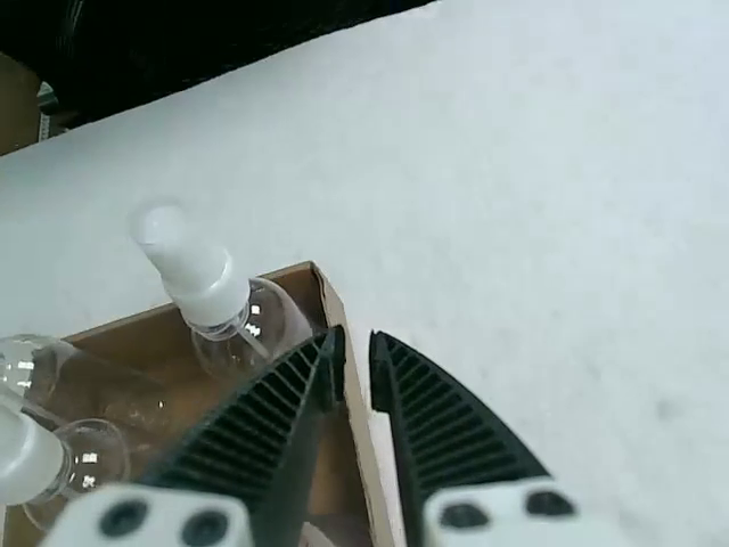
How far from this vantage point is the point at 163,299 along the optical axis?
0.328 metres

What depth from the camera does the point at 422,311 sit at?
0.948ft

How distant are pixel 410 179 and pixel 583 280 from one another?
12.5 centimetres

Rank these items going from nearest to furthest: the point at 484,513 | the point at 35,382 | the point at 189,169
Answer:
1. the point at 484,513
2. the point at 35,382
3. the point at 189,169

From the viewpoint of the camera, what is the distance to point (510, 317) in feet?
0.907

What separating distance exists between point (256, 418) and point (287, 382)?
1.5cm

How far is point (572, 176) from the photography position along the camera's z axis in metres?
0.312

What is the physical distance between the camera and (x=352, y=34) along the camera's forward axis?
41.9cm

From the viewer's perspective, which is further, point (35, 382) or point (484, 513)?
point (35, 382)

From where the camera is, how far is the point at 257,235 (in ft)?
1.110

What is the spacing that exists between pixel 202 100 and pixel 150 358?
226mm

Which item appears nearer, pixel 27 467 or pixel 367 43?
pixel 27 467

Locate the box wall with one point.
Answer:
[332, 299]

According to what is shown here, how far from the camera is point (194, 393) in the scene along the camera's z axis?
0.945ft

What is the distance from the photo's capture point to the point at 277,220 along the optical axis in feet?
1.120

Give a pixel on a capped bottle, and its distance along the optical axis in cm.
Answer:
[211,301], 17.0 cm

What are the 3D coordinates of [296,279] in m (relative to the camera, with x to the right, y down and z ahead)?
(-0.038, 0.003, 0.251)

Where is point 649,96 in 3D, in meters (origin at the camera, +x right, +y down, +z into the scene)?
(0.176, -0.114, 0.330)

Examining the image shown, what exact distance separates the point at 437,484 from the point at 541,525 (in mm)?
18
